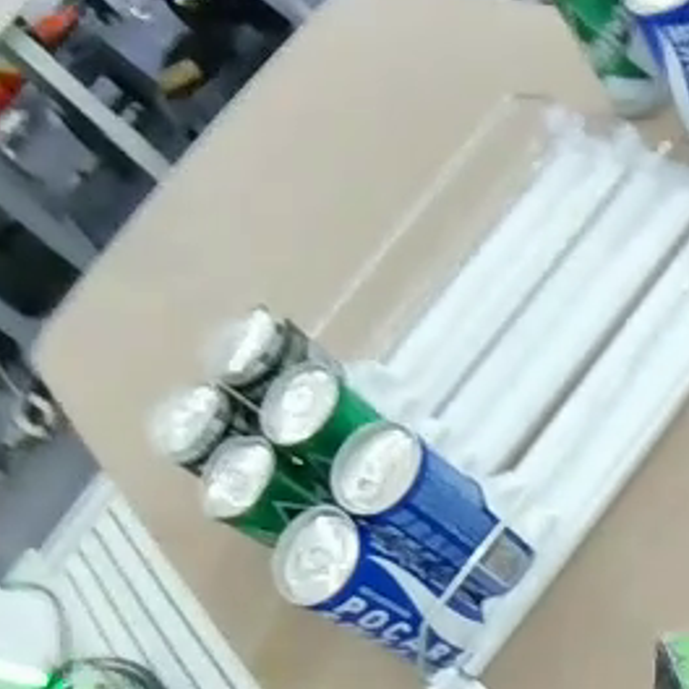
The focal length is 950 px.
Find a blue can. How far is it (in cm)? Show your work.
Position in the image: (426, 518)
Endpoints: (394, 560), (463, 472)
Span in the image = √((463 − 394)² + (560 − 472)²) = 112 px
True span ≈ 5.8 cm
Depth = focal length × true span / span in the image = 950 × 5.8 / 112 = 49.2 cm
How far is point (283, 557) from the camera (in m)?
0.48
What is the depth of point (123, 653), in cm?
92.0
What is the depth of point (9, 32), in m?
2.08
